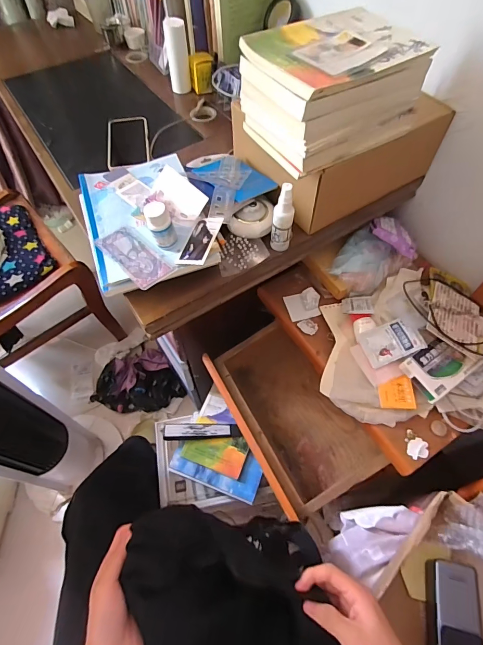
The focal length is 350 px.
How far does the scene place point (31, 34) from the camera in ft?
3.953

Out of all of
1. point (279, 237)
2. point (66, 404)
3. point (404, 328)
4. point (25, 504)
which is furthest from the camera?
point (66, 404)

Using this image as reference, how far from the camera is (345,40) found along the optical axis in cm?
44.7

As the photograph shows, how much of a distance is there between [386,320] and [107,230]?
0.501 metres

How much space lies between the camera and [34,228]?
1.112 meters

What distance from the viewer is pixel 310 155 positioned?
0.460 meters

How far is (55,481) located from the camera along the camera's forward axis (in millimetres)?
1050

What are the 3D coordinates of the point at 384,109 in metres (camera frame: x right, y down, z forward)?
(0.196, -0.291, 0.483)

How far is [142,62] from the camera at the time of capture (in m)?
0.985

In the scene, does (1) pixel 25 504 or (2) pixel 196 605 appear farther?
(1) pixel 25 504

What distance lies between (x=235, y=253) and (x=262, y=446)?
1.208 ft

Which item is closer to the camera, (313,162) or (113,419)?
(313,162)

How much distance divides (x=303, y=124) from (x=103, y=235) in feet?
1.095

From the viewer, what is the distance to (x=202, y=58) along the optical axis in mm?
838

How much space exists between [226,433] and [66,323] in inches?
25.84

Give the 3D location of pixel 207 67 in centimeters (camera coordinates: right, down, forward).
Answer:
(-8.0, -60.5, 84.0)

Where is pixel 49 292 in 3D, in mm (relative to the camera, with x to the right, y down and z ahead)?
(-546, -87, 1007)

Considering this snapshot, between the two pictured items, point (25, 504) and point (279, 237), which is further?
point (25, 504)

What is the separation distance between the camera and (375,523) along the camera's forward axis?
59.1cm

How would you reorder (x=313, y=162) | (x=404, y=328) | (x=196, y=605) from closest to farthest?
(x=196, y=605), (x=313, y=162), (x=404, y=328)

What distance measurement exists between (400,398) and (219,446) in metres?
0.446

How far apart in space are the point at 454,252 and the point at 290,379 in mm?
443

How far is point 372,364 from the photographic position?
618 millimetres
